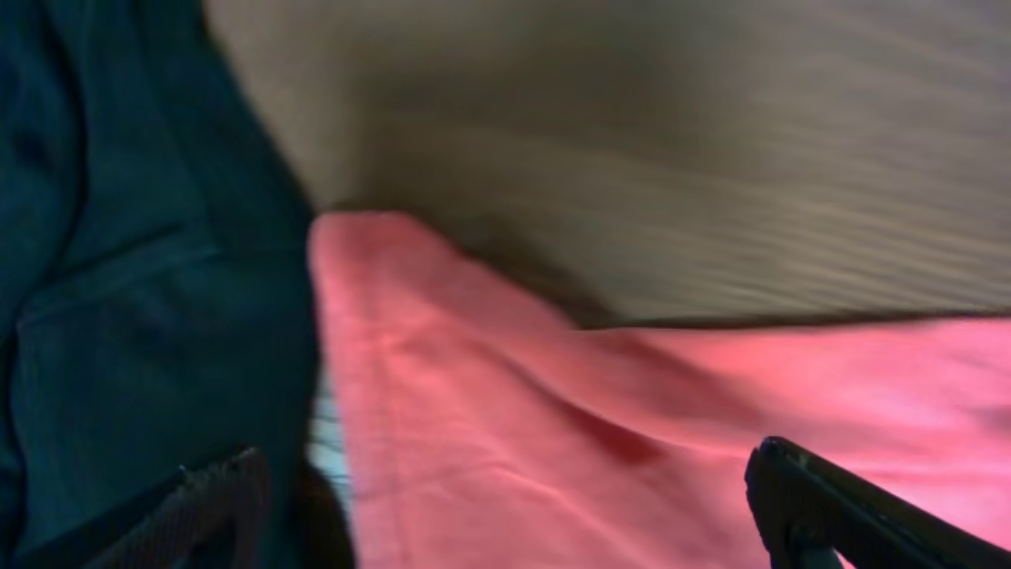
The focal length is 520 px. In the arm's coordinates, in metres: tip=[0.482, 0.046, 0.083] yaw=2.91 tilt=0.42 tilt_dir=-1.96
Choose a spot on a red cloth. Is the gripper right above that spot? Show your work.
Red cloth: at (553, 441)
Where the gripper would land: (490, 367)
Gap right in the image ≈ 0.023 m
Gap up in the image ≈ -0.028 m
Image right, in the arm's axes = (cos(yaw), sin(yaw)) = (cos(2.91), sin(2.91)) = (-0.973, 0.230)
Image up, in the arm's axes = (-sin(yaw), cos(yaw)) = (-0.230, -0.973)
Move = gap right · image right + gap up · image up = 0.023 · (-0.973, 0.230) + (-0.028) · (-0.230, -0.973) = (-0.016, 0.033) m
New position = tip + move = (0.482, 0.046) + (-0.016, 0.033) = (0.466, 0.079) m
Length of the move = √((-0.016)² + 0.033²) = 0.037 m
Lined up (within 0.02 m)? 0.037 ≥ 0.02, so no
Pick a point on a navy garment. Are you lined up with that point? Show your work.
Navy garment: at (160, 329)
Where the gripper would land: (490, 367)
Gap right in the image ≈ -0.108 m
Gap up in the image ≈ 0.016 m
Image right, in the arm's axes = (cos(yaw), sin(yaw)) = (cos(2.91), sin(2.91)) = (-0.973, 0.230)
Image up, in the arm's axes = (-sin(yaw), cos(yaw)) = (-0.230, -0.973)
Move = gap right · image right + gap up · image up = -0.108 · (-0.973, 0.230) + 0.016 · (-0.230, -0.973) = (0.101, -0.040) m
New position = tip + move = (0.482, 0.046) + (0.101, -0.040) = (0.583, 0.006) m
Length of the move = √(0.101² + (-0.040)²) = 0.109 m
Lined up (within 0.02 m)? 0.109 ≥ 0.02, so no
